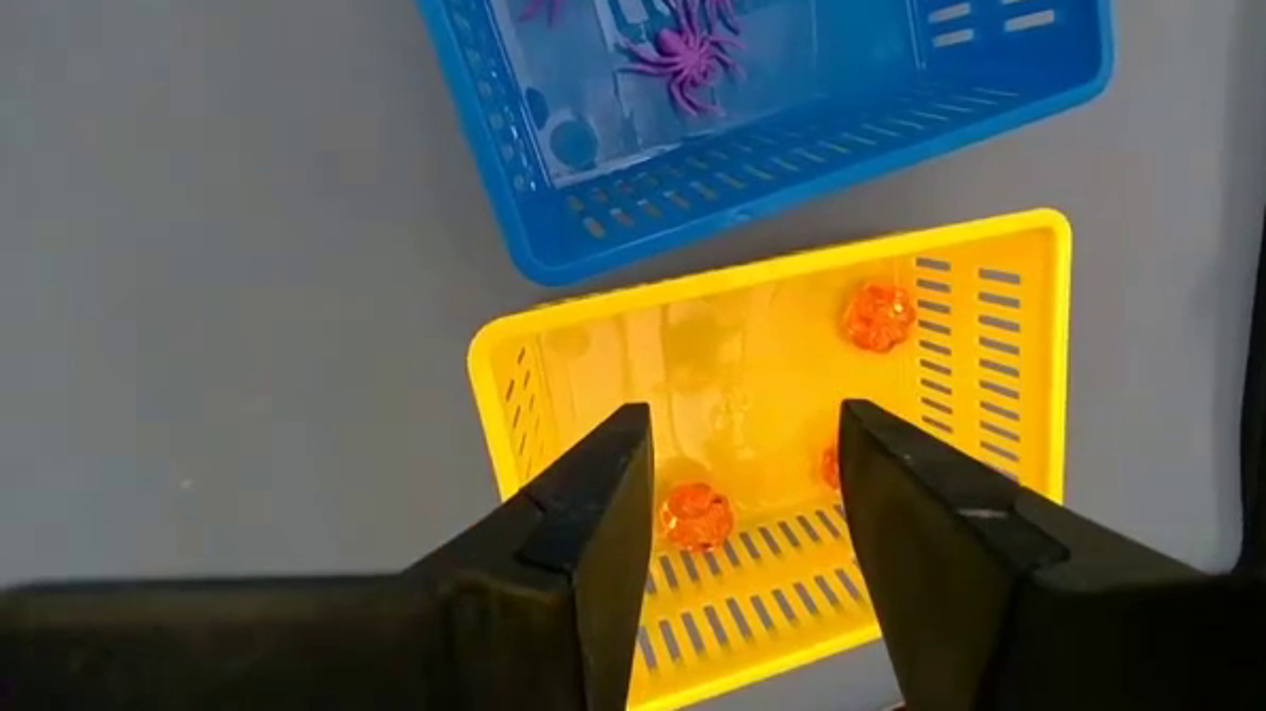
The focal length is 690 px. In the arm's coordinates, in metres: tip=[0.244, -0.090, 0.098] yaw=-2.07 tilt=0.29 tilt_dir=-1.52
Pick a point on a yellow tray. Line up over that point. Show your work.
Yellow tray: pixel (765, 436)
Where the gripper would land: (624, 318)
Offset right in the image ≈ 0.048 m
Offset up in the image ≈ -0.042 m
Image right, in the arm's axes = (cos(yaw), sin(yaw)) = (cos(-2.07), sin(-2.07)) = (-0.479, -0.878)
Image up, in the arm's axes = (-sin(yaw), cos(yaw)) = (0.878, -0.479)
Move = offset right * image right + offset up * image up = 0.048 * (-0.479, -0.878) + (-0.042) * (0.878, -0.479) = (-0.060, -0.022) m
Goal = tip + move = (0.244, -0.090) + (-0.060, -0.022) = (0.184, -0.112) m
Distance to move = sqrt((-0.060)^2 + (-0.022)^2) = 0.064 m
Lined up before the move (within 0.02 m)? 0.064 >= 0.02, so no
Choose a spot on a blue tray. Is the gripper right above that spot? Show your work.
Blue tray: pixel (744, 96)
Where the gripper would land: (624, 318)
Offset right in the image ≈ 0.036 m
Offset up in the image ≈ 0.064 m
Image right, in the arm's axes = (cos(yaw), sin(yaw)) = (cos(-2.07), sin(-2.07)) = (-0.479, -0.878)
Image up, in the arm's axes = (-sin(yaw), cos(yaw)) = (0.878, -0.479)
Move = offset right * image right + offset up * image up = 0.036 * (-0.479, -0.878) + 0.064 * (0.878, -0.479) = (0.039, -0.062) m
Goal = tip + move = (0.244, -0.090) + (0.039, -0.062) = (0.283, -0.152) m
Distance to move = sqrt(0.039^2 + (-0.062)^2) = 0.073 m
Lined up (within 0.02 m)? 0.073 >= 0.02, so no
